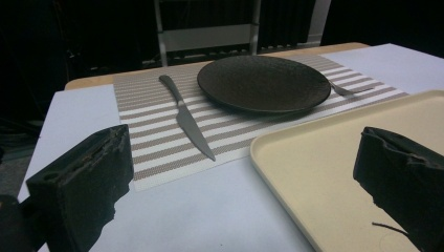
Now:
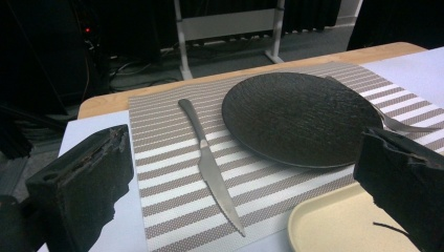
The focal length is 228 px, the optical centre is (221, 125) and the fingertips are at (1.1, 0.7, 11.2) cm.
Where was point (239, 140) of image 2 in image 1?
[213, 97]
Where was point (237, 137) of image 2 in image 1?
[211, 95]
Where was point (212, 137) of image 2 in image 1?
[188, 100]
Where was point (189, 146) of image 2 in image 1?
[168, 106]
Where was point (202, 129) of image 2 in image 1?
[180, 95]
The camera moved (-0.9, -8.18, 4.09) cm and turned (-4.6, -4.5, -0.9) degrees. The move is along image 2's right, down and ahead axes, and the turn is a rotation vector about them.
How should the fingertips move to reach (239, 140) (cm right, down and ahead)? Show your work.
Match in image 1: (213, 97)
Lens distortion: small
With the camera's turn undone = (213, 97) rotated by (4.6, 4.5, 0.9) degrees = (232, 78)
Parallax in y = 78 - 140 = -62 px
Pixels from centre = 78 - 125 = -47 px
Depth = (focal length * move down - pixels from centre * move ahead) / parallax = (228 * (-8.18) - (-47) * 4.09) / (-62) = (-1865.04 - (-192.23)) / (-62) = -1672.81 / (-62) = 27.0 cm
Right of the camera = (x - centre x) * depth / focal length = (239 - 221) * 27.0 / 228 = 2.1 cm
Down from the camera = (y - centre y) * depth / focal length = (140 - 125) * 27.0 / 228 = 1.8 cm
Offset = (right, down, depth) - fingertips = (2.1, 1.8, 27.0) - (1.1, 0.7, 11.2) = (1.0, 1.1, 15.8) cm
Would closing now pinch that exact spot? no
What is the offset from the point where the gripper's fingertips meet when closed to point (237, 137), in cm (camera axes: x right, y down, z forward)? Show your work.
Match in image 1: (211, 95)
Lens distortion: small
With the camera's turn undone = (211, 95) rotated by (4.6, 4.5, 0.9) degrees = (230, 76)
Parallax in y = 76 - 137 = -61 px
Pixels from centre = 76 - 125 = -49 px
Depth = (focal length * move down - pixels from centre * move ahead) / parallax = (228 * (-8.18) - (-49) * 4.09) / (-61) = (-1865.04 - (-200.41)) / (-61) = -1664.63 / (-61) = 27.3 cm
Right of the camera = (x - centre x) * depth / focal length = (237 - 221) * 27.3 / 228 = 1.9 cm
Down from the camera = (y - centre y) * depth / focal length = (137 - 125) * 27.3 / 228 = 1.4 cm
Offset = (right, down, depth) - fingertips = (1.9, 1.4, 27.3) - (1.1, 0.7, 11.2) = (0.8, 0.7, 16.1) cm
Would closing now pinch that exact spot? no
